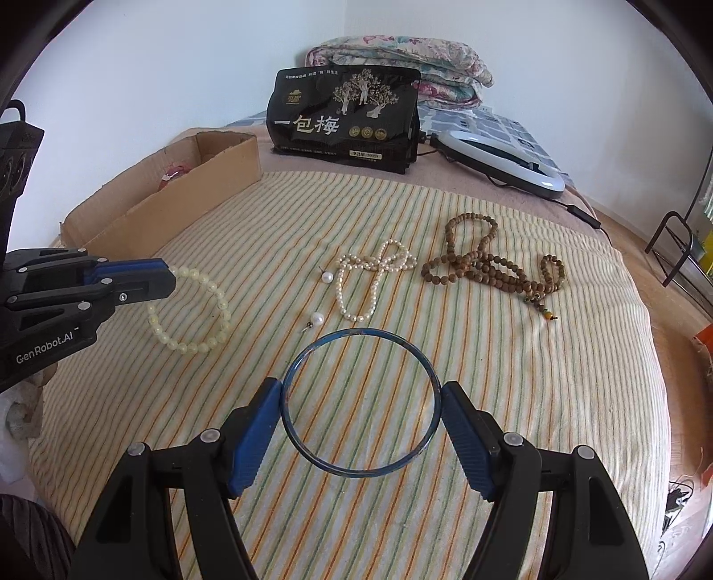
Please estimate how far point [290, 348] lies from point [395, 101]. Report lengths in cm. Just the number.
33.3
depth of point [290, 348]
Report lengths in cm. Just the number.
16.8
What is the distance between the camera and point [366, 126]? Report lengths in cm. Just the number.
31.1
